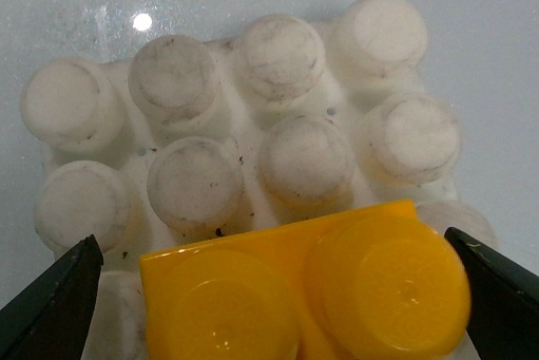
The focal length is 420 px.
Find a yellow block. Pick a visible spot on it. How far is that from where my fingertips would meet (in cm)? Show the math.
Where the fingertips would meet: pixel (257, 233), depth: about 10.2 cm
Yellow block: pixel (305, 302), depth: about 8.6 cm
Ahead = object depth - fingertip depth = 8.6 - 10.2 = -1.6 cm
Right of the fingertips: about 0.9 cm
Down from the fingertips: about 1.1 cm
Total distance = sqrt(ahead^2 + right^2 + down^2) = sqrt((-1.6)^2 + 0.9^2 + 1.1^2) = 2.1 cm
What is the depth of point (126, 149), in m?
0.122
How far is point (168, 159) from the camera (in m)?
0.110
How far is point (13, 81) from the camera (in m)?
0.149
